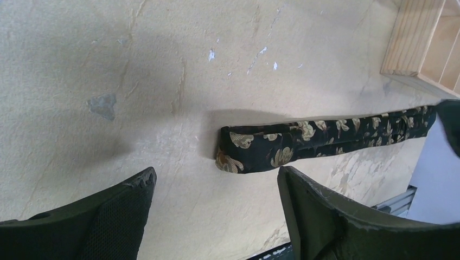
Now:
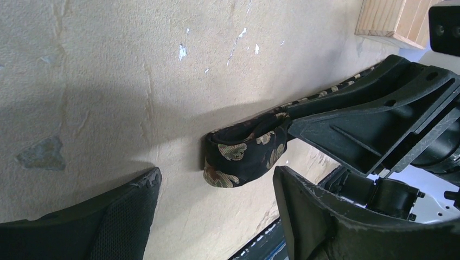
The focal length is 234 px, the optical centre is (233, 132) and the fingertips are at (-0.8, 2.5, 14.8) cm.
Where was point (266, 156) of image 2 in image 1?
[271, 152]
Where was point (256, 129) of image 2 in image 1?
[266, 130]
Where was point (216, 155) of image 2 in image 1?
[227, 141]
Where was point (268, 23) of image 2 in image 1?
[287, 46]
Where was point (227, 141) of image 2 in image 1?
[238, 131]
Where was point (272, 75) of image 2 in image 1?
[289, 91]
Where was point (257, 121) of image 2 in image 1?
[270, 126]
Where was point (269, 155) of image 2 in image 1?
[274, 153]
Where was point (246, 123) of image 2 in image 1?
[260, 127]
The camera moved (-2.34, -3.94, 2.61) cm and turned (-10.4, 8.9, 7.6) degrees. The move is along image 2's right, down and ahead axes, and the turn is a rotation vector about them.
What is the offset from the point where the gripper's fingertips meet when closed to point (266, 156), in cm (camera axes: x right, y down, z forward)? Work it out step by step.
Same point in image 1: (271, 152)
Lens distortion: small
Corrected for the turn = (271, 152) rotated by (10.4, -8.9, -7.6) degrees = (234, 107)
Parallax in y = 107 - 156 = -49 px
Pixels from centre = 107 - 132 = -25 px
Depth = (focal length * move down - pixels from centre * move ahead) / parallax = (234 * (-3.94) - (-25) * 2.61) / (-49) = (-921.96 - (-65.25)) / (-49) = -856.71 / (-49) = 17.5 cm
Right of the camera = (x - centre x) * depth / focal length = (266 - 233) * 17.5 / 234 = 2.5 cm
Down from the camera = (y - centre y) * depth / focal length = (156 - 132) * 17.5 / 234 = 1.8 cm
From the fingertips = (right, down, depth) - fingertips = (2.5, 1.8, 17.5) - (-0.8, 2.5, 14.8) = (3.3, -0.7, 2.7) cm
Between the fingers? no
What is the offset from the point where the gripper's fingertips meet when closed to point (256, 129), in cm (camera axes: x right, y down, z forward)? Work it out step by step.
Same point in image 1: (266, 130)
Lens distortion: small
Corrected for the turn = (266, 130) rotated by (10.4, -8.9, -7.6) degrees = (226, 85)
Parallax in y = 85 - 129 = -44 px
Pixels from centre = 85 - 132 = -47 px
Depth = (focal length * move down - pixels from centre * move ahead) / parallax = (234 * (-3.94) - (-47) * 2.61) / (-44) = (-921.96 - (-122.67)) / (-44) = -799.29 / (-44) = 18.2 cm
Right of the camera = (x - centre x) * depth / focal length = (256 - 233) * 18.2 / 234 = 1.8 cm
Down from the camera = (y - centre y) * depth / focal length = (129 - 132) * 18.2 / 234 = -0.2 cm
From the fingertips = (right, down, depth) - fingertips = (1.8, -0.2, 18.2) - (-0.8, 2.5, 14.8) = (2.6, -2.7, 3.4) cm
Between the fingers? no
